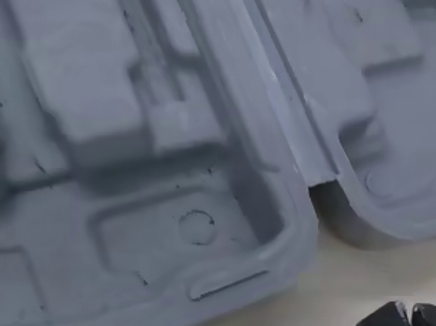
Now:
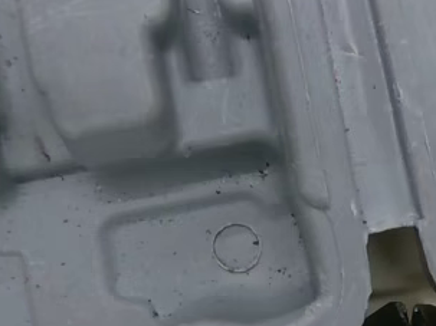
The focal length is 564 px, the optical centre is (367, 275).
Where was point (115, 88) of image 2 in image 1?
moved
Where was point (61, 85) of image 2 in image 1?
moved
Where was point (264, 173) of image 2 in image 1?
moved
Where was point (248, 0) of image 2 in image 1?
moved
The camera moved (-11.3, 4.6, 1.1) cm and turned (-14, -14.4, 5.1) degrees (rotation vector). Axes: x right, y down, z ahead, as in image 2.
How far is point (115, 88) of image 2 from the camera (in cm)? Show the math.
Match in image 1: it moved, so can't triangulate
Depth ≈ 8.1 cm
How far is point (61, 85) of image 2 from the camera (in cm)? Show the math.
Match in image 1: it moved, so can't triangulate
Depth ≈ 8.2 cm
